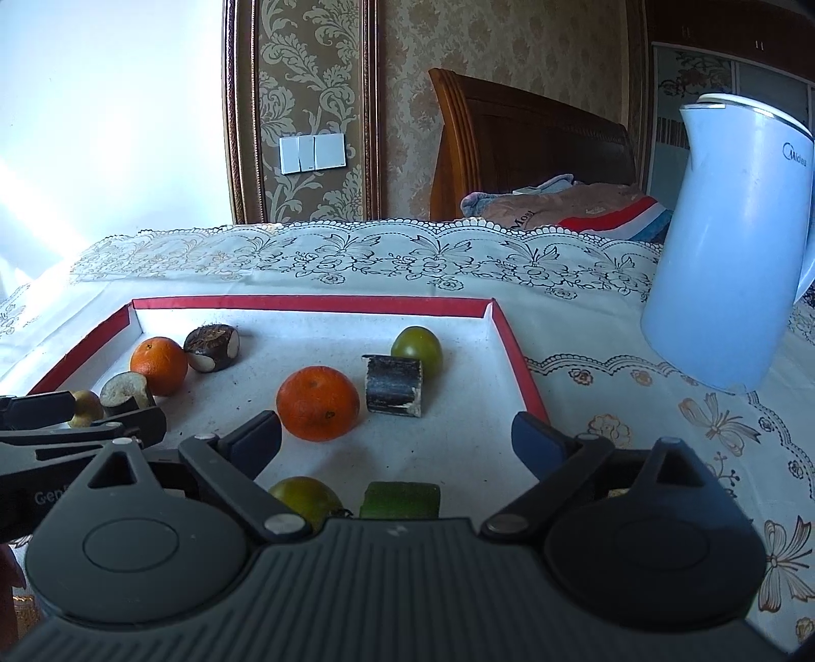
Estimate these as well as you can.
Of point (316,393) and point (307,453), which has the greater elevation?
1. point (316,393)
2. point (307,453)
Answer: 1.
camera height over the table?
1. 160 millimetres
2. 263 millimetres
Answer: 1.
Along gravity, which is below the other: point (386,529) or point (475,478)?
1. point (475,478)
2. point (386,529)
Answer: 1.
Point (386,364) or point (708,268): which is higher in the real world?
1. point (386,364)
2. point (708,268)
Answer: 2.
